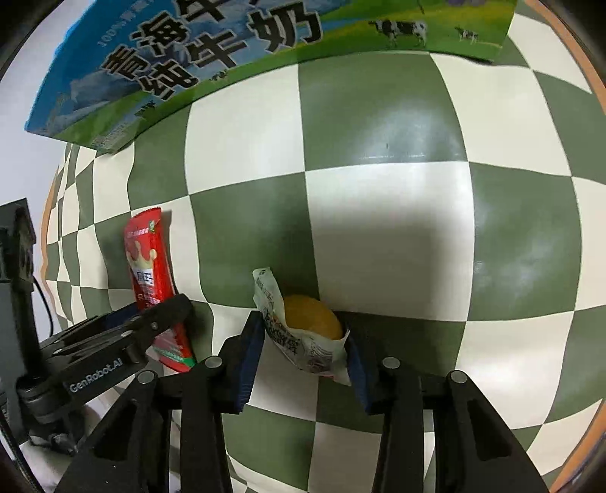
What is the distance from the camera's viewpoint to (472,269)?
0.082m

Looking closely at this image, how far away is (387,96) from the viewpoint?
0.279 feet

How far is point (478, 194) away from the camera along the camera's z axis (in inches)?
3.04

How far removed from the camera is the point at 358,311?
102 millimetres

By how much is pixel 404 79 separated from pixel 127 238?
205 millimetres

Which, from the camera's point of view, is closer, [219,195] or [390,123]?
[390,123]

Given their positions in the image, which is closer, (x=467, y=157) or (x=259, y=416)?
(x=467, y=157)

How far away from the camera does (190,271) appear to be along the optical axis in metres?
0.133

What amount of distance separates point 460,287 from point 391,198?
0.050 metres

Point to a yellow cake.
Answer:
(303, 330)

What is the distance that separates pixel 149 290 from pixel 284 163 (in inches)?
4.91

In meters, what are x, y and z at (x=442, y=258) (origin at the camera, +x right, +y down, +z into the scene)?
(0.061, 0.001, 0.087)

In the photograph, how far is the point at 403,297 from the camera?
3.72 inches

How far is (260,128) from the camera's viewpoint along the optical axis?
0.107m

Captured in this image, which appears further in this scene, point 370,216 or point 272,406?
point 272,406

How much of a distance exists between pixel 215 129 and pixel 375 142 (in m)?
0.089

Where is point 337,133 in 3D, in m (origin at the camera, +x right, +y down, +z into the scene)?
(0.017, -0.056, 0.095)

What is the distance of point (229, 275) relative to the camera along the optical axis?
124 millimetres
